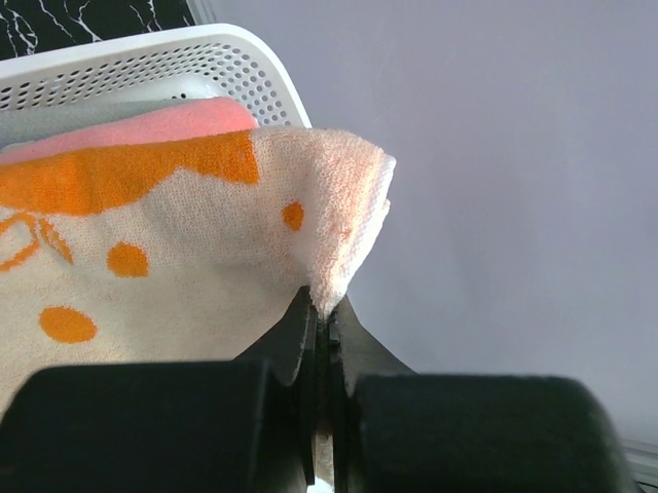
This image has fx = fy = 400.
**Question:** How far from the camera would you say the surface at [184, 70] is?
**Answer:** 39.7 centimetres

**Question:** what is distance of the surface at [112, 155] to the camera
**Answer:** 16.0 centimetres

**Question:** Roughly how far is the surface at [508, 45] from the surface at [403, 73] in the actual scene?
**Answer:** 10.1 centimetres

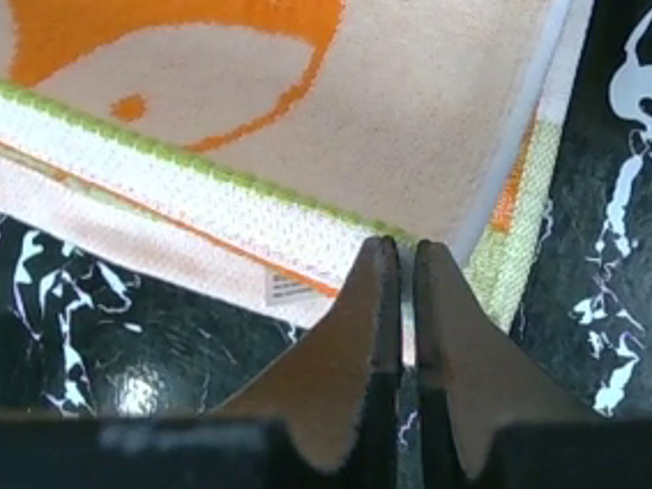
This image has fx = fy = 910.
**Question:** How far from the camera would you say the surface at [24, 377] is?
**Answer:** 33.1 centimetres

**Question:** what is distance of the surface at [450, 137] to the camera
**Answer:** 19.5 centimetres

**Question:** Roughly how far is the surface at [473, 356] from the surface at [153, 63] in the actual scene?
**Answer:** 14.9 centimetres

